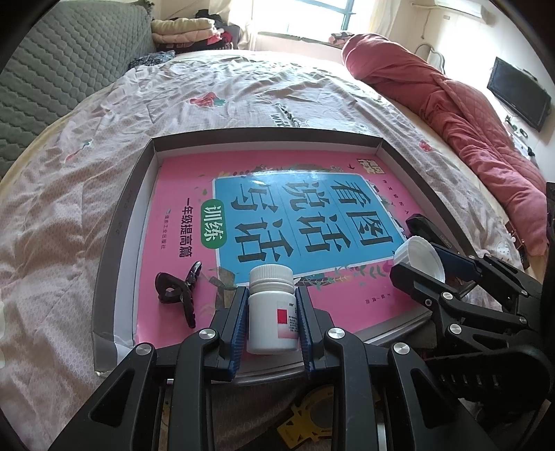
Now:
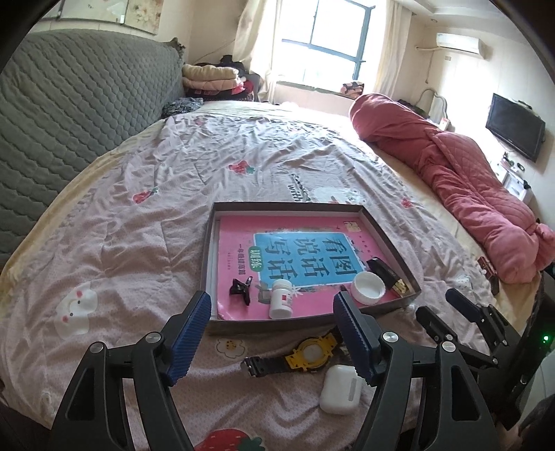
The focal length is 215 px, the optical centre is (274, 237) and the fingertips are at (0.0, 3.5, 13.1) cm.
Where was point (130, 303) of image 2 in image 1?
[29, 322]
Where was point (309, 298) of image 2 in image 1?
[321, 297]
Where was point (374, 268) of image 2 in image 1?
[418, 233]
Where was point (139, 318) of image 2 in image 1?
[40, 348]
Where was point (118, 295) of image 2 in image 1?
[17, 309]
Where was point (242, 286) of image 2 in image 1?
[179, 288]
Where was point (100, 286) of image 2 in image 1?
[11, 295]
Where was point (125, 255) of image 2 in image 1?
[32, 242]
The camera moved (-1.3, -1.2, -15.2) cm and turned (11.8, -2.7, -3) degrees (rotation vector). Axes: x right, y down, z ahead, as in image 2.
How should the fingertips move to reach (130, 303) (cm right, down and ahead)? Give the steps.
In image 1: (29, 322)
Lens distortion: too large to triangulate
Depth ≈ 21.5 cm
Right of the camera ≈ -18.0 cm
Down from the camera ≈ 8.1 cm
From the fingertips = (right, down, depth) - fingertips = (-18.0, 8.1, 21.5) - (0.0, 3.5, 13.1) = (-18.0, 4.6, 8.4) cm
Between the fingers? no
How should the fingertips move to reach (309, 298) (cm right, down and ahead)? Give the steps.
In image 1: (321, 297)
Lens distortion: small
Without the rotation = (321, 297) rotated by (-11.8, 2.7, 3) degrees = (332, 352)
Shift in y = 352 - 298 = 54 px
Pixels from centre = 352 - 237 = 115 px
Depth = (focal length · move down - pixels from centre · move ahead) / shift = (215 · (-1.2) - 115 · (-15.2)) / 54 = (-258 - (-1748)) / 54 = 1490 / 54 = 27.6 cm
Right of the camera ≈ 4.7 cm
Down from the camera ≈ 8.1 cm
From the fingertips = (right, down, depth) - fingertips = (4.7, 8.1, 27.6) - (0.0, 3.5, 13.1) = (4.7, 4.6, 14.5) cm
Between the fingers? no
